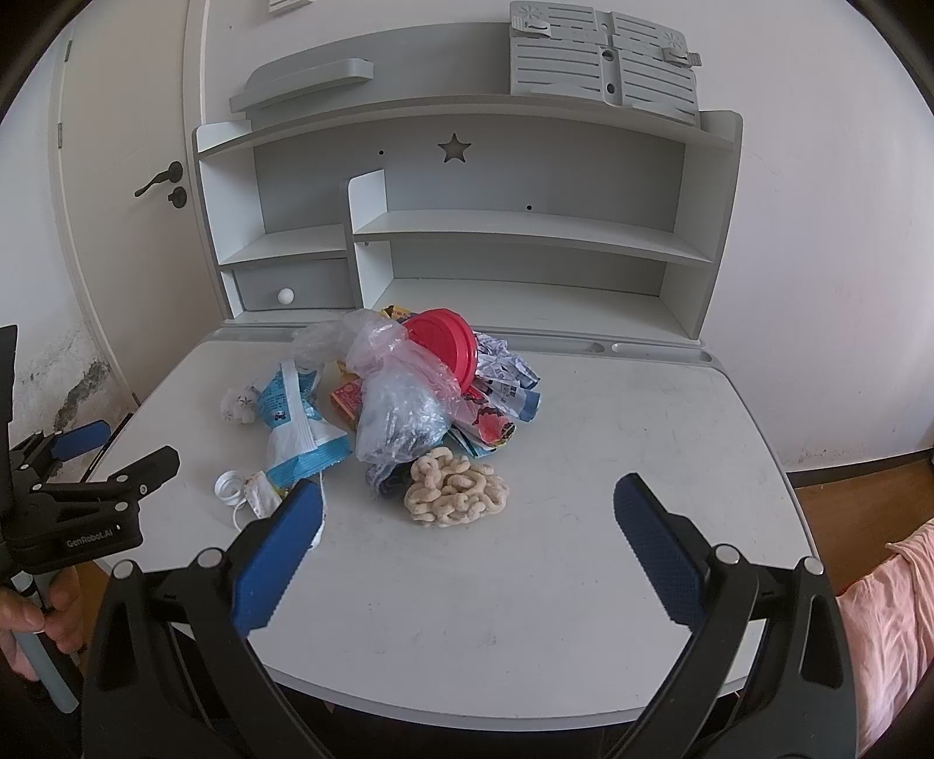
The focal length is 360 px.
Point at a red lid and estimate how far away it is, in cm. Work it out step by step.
Pixel: (444, 344)
Edges: (420, 313), (476, 369)
Size in the image = sqrt((476 - 420)**2 + (369 - 313)**2) = 79 px
Actual size ~ 7.0 cm
Distance from the camera = focal length * actual size / size in the image = 360 * 7.0 / 79 = 31.9 cm
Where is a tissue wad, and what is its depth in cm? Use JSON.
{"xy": [238, 404], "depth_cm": 30.5}
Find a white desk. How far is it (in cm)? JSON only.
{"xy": [613, 444], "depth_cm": 31.0}
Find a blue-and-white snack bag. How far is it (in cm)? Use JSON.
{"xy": [295, 426], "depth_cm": 25.4}
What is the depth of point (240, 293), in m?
0.513
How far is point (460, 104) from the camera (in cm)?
31.9
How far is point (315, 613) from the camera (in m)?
0.188
